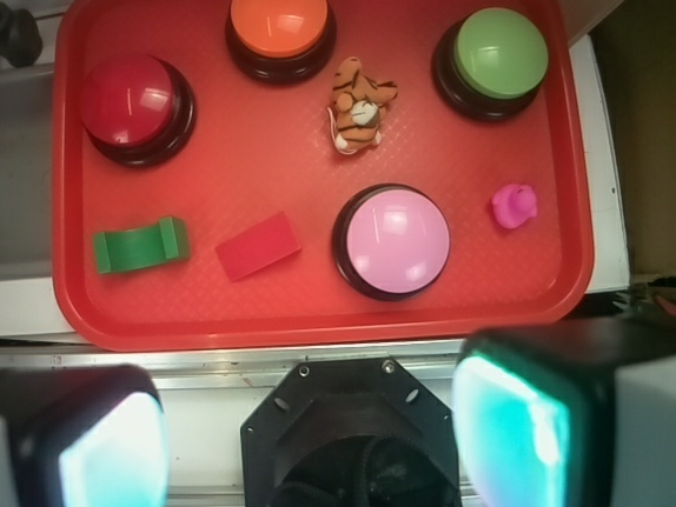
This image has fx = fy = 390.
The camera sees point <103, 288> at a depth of 27.9 cm.
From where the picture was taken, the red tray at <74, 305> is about 26.7 cm away.
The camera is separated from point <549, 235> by 30.4 cm.
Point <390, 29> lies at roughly 30.5 cm from the camera.
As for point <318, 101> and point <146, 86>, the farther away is point <318, 101>.
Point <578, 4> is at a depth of 28.9 cm.
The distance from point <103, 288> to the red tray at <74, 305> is 2.2 cm.
